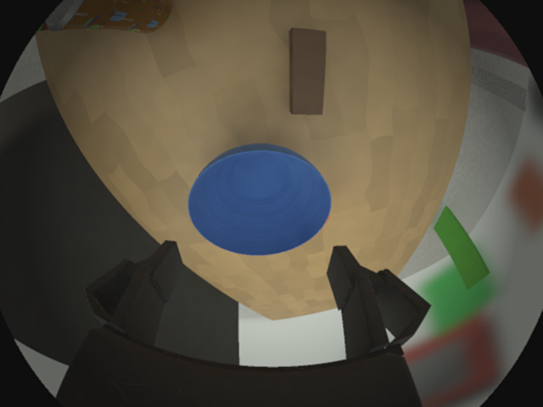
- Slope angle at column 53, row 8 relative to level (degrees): 0
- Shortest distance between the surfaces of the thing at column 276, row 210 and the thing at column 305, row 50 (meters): 0.04
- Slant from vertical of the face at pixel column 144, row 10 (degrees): 0
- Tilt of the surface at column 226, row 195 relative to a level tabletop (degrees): 48
